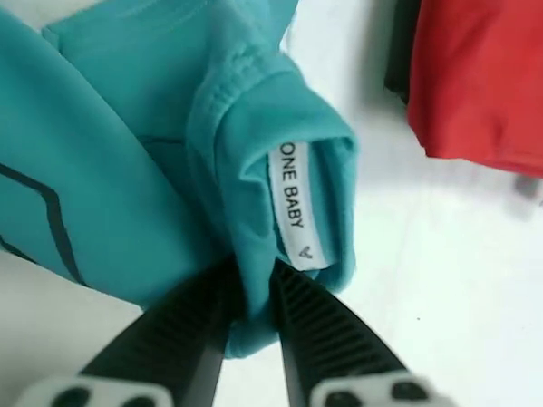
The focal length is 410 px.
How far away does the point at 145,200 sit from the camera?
0.13 m

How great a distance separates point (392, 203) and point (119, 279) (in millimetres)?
130

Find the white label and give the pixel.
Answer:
(291, 204)

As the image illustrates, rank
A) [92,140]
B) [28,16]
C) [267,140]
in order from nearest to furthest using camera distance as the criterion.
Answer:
[267,140]
[92,140]
[28,16]

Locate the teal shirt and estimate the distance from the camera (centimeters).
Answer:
(115, 145), 13.2 centimeters

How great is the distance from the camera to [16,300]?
198 millimetres

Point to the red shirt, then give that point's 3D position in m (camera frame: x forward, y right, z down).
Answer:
(486, 72), at (0.150, 0.079, -0.048)

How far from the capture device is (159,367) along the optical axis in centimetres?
8.5

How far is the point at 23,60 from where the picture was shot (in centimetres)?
12.7

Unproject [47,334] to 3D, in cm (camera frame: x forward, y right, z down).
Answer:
(20.0, -10.9, 6.3)

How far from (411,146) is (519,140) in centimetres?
4.9

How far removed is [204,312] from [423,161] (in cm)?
13.9

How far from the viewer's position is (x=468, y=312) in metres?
0.21

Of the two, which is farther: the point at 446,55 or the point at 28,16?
the point at 28,16

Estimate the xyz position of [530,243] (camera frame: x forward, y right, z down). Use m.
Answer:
(0.204, 0.130, 0.020)

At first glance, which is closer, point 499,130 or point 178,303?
point 178,303

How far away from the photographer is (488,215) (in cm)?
20.2

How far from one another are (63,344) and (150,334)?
0.440 feet

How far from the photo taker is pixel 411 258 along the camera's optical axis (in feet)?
0.67

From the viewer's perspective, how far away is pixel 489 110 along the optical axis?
0.499 feet
